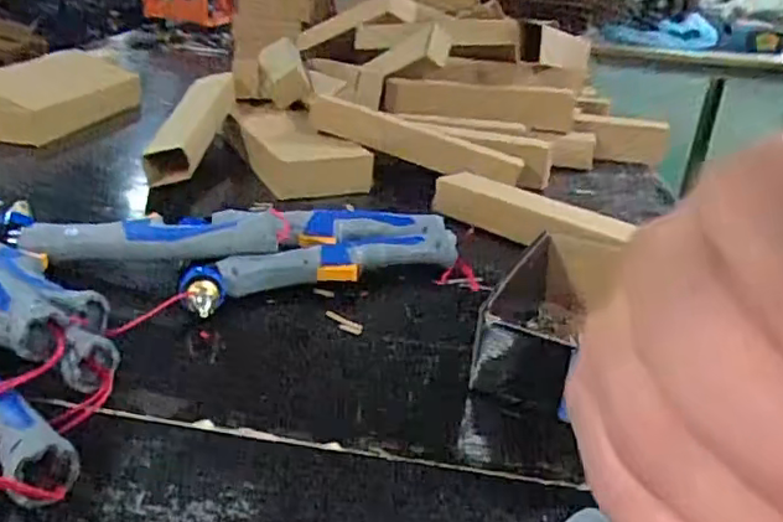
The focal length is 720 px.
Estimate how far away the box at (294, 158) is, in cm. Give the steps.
Endpoints: (241, 146), (374, 158)
Physical size ≈ 18.0 cm
Size in pixels = √((374 - 241)² + (158 - 146)²) = 134 px
Depth = focal length · physical size / size in pixels = 720 · 18.0 / 134 = 96.7 cm
